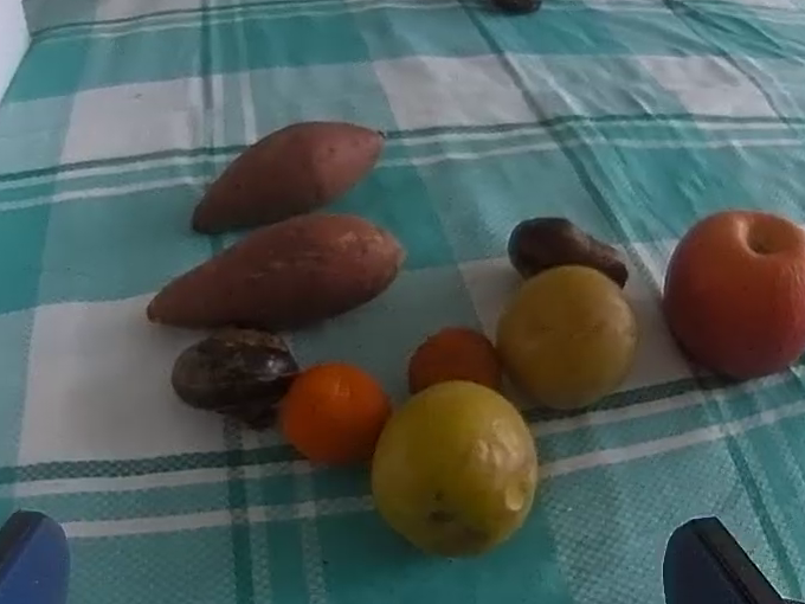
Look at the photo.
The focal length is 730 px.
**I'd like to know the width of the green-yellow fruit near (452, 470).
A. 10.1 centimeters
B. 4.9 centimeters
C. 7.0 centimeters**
B

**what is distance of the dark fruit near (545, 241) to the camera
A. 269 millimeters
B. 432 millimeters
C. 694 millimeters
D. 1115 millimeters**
A

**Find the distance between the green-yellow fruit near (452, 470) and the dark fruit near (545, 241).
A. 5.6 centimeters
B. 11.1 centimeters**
B

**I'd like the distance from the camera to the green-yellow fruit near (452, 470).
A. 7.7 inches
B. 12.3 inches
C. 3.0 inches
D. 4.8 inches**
A

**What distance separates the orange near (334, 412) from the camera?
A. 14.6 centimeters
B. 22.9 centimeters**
B

